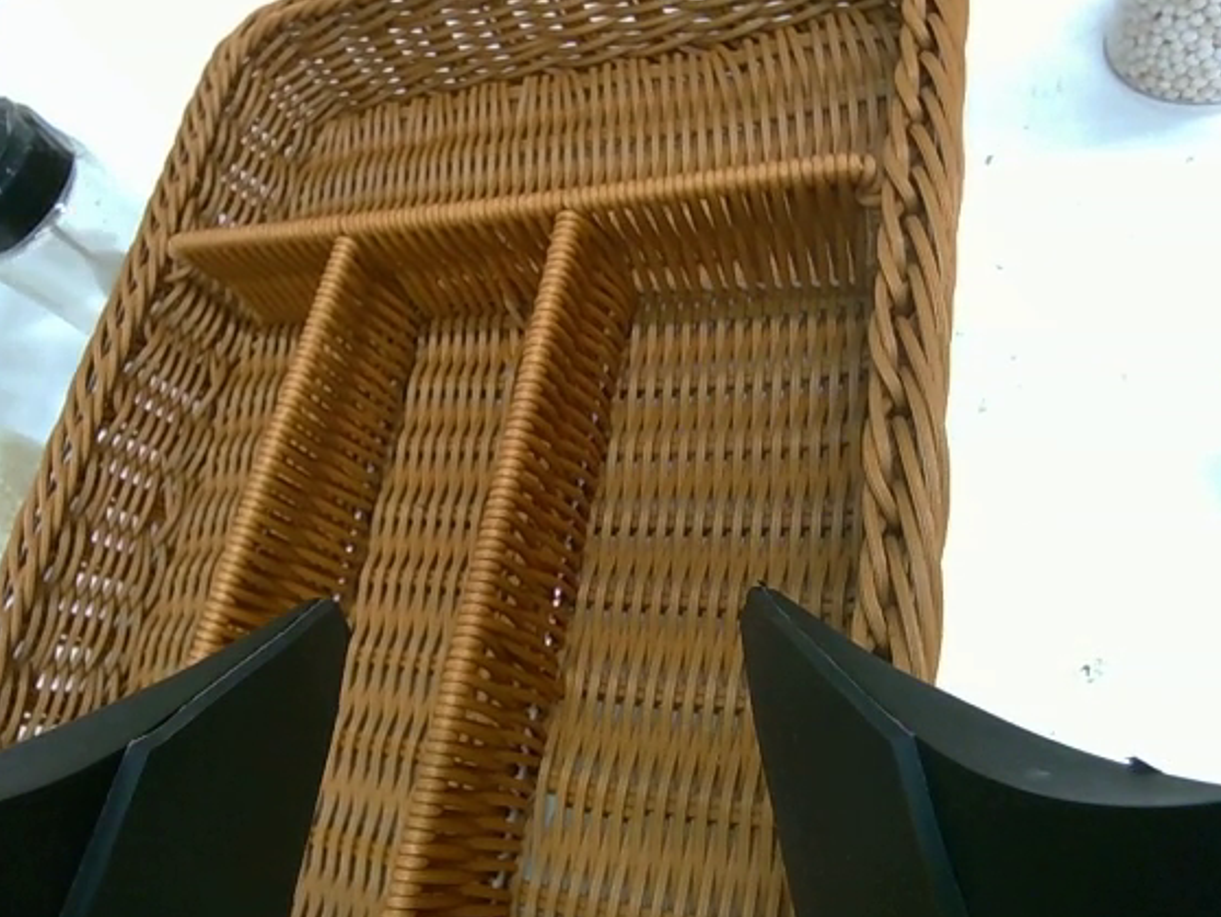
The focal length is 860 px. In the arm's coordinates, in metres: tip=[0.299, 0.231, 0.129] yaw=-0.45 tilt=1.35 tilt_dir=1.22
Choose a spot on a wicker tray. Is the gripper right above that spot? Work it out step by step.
Wicker tray: at (462, 176)
Going straight down, the gripper lands at: (706, 721)
Gap right in the image ≈ -0.080 m
Gap up in the image ≈ 0.226 m
Image right, in the arm's axes = (cos(yaw), sin(yaw)) = (cos(-0.45), sin(-0.45)) = (0.900, -0.435)
Image up, in the arm's axes = (-sin(yaw), cos(yaw)) = (0.435, 0.900)
Move = gap right × image right + gap up × image up = -0.080 × (0.900, -0.435) + 0.226 × (0.435, 0.900) = (0.026, 0.238) m
Goal = tip + move = (0.299, 0.231) + (0.026, 0.238) = (0.325, 0.469) m
Length of the move = √(0.026² + 0.238²) = 0.239 m
Lined up (within 0.02 m)? 0.239 ≥ 0.02, so no
